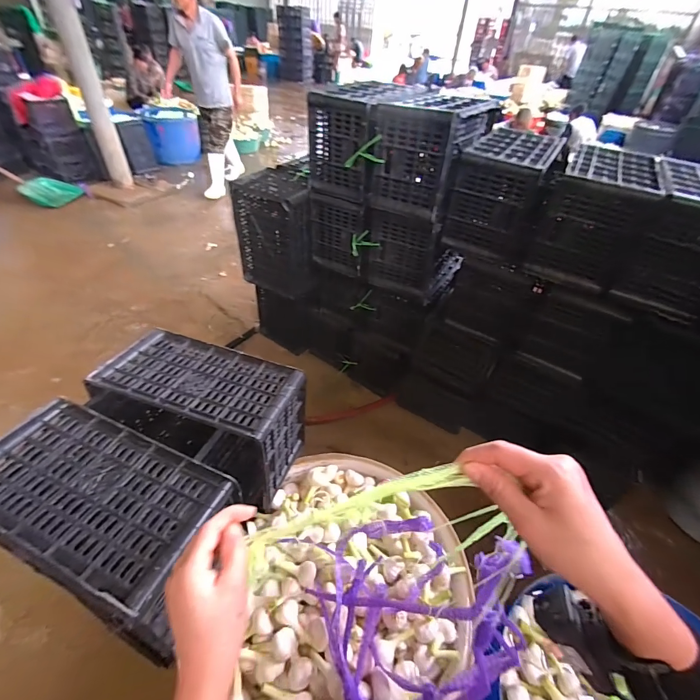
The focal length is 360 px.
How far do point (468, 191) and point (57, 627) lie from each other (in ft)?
5.95

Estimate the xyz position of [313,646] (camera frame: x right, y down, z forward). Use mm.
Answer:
(-71, 573, 696)

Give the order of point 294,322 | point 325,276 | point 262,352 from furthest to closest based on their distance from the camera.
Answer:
point 262,352, point 294,322, point 325,276

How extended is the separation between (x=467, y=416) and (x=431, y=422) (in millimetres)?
181

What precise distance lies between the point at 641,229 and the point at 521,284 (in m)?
0.32

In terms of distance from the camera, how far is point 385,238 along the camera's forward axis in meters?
1.24

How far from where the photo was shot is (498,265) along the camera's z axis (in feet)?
3.85

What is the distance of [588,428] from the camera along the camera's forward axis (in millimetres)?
1210

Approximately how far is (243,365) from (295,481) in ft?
1.12

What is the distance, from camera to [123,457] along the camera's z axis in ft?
2.17

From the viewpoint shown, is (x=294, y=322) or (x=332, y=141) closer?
(x=332, y=141)

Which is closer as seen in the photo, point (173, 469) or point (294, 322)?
point (173, 469)

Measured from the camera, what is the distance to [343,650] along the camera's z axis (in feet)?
2.12

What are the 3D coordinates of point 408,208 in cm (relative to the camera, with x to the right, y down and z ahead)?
(18.5, -44.9, 113.9)

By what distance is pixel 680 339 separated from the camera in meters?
1.00

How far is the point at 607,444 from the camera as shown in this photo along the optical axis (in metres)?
1.20

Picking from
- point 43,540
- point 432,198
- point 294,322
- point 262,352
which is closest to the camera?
point 43,540

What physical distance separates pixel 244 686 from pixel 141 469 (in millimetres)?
459

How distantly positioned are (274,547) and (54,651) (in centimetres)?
85.9

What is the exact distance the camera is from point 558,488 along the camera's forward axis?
0.24 m

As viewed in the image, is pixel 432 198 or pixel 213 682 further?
pixel 432 198

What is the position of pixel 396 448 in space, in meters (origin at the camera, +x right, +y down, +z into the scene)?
(0.225, 0.479, 1.744)

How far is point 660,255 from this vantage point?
0.91 metres
